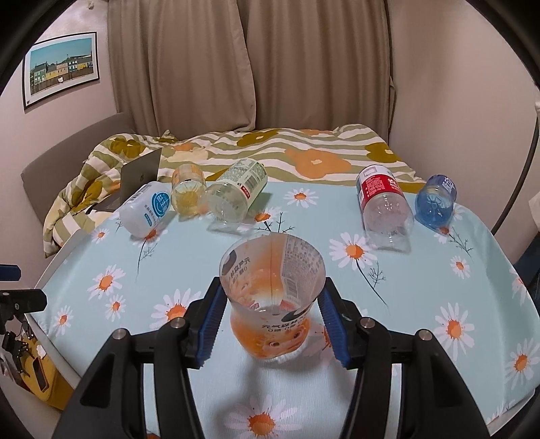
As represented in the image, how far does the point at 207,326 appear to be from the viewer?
0.251 ft

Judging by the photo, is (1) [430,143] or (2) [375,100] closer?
(1) [430,143]

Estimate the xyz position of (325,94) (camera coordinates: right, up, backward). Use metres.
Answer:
(0.394, 0.972, -1.221)

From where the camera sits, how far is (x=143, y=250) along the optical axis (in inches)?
10.08

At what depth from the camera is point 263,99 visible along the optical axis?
126.2 centimetres

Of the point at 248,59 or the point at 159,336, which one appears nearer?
the point at 159,336

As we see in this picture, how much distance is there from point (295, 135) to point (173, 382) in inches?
47.85

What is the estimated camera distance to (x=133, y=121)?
1.361m

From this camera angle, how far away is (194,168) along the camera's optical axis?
32.1 centimetres

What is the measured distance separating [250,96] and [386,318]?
4.621 ft

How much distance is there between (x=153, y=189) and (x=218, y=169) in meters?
0.672

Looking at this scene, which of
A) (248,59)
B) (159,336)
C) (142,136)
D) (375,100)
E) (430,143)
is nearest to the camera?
(159,336)

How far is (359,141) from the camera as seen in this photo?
1.044 m

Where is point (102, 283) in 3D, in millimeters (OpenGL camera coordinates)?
(-232, -74, -208)

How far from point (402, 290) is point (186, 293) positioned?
0.232 m

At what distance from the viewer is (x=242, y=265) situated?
0.129m

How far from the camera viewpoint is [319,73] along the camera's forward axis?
1108 millimetres

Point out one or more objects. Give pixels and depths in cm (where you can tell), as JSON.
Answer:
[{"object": "cup", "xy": [272, 297]}, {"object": "cloth", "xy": [422, 287], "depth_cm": 18.0}]
